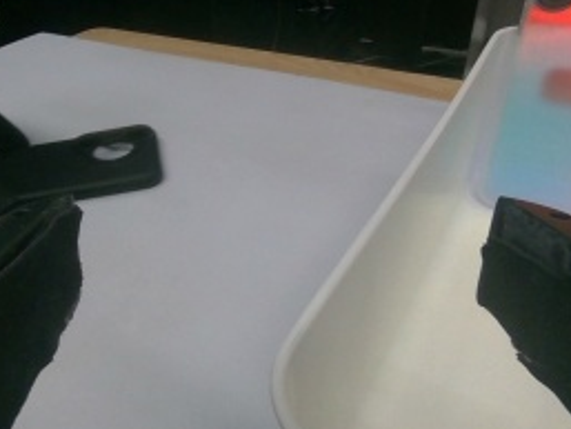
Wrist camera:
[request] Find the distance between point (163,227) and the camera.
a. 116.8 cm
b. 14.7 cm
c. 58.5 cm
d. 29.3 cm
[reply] d
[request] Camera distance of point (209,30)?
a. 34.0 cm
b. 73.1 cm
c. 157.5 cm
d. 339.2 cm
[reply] c
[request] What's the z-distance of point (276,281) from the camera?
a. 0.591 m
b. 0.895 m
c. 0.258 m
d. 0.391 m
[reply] c
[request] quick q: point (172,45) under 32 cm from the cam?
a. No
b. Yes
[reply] a
